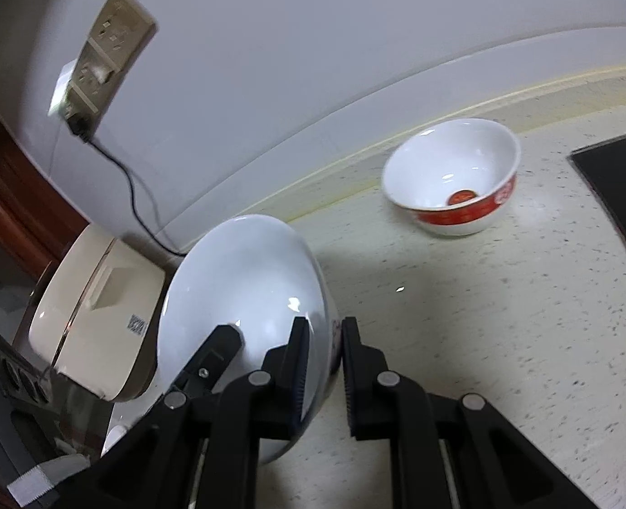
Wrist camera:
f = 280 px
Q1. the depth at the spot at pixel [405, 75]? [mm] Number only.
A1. 223

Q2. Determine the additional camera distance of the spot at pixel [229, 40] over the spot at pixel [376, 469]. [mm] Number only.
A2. 98

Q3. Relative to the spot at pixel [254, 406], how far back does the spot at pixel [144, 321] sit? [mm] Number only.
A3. 287

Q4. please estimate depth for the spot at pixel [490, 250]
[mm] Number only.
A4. 167

